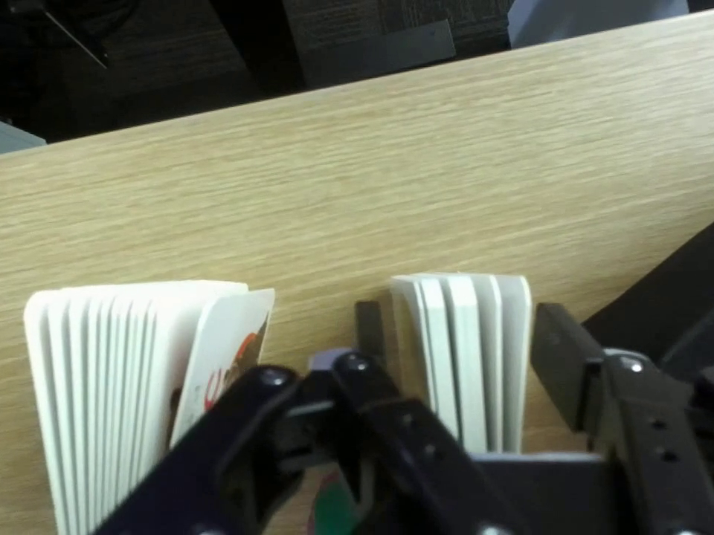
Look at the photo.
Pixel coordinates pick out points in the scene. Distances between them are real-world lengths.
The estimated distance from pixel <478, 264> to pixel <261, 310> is 0.096 m.
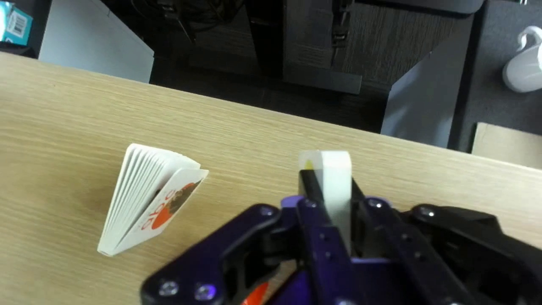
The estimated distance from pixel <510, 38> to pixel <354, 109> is 0.617 m.
